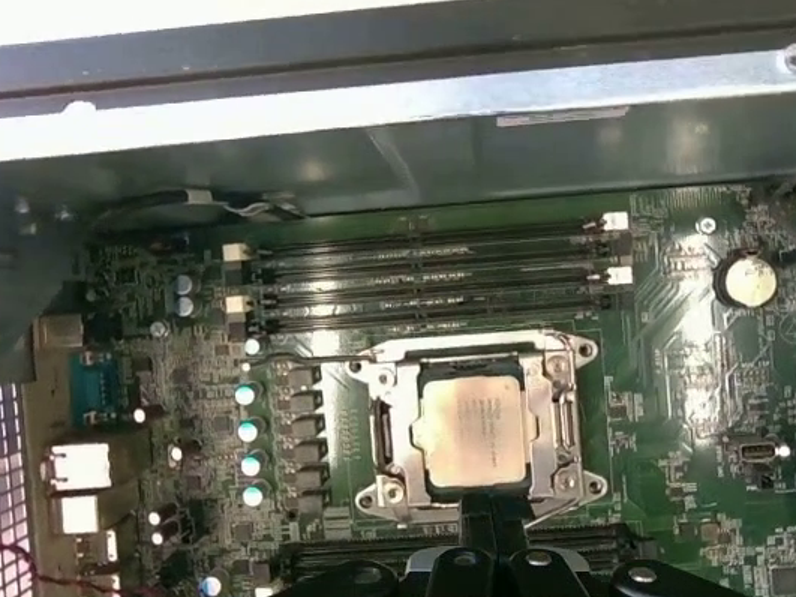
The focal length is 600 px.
Q: Estimate the width of the coin battery: is it below 0.5 inches? Answer yes or no.
A: no
Q: In the picture, would the coin battery be moved right or left to get to the cpu?
A: left
Q: Which way, left or right, should the metal-framed socket be dragged across the image to reach the coin battery?
A: right
Q: In the image, does the metal-framed socket appear up or down from the coin battery?
A: down
Q: Toward the cpu, does the coin battery need to move up or down in the image?
A: down
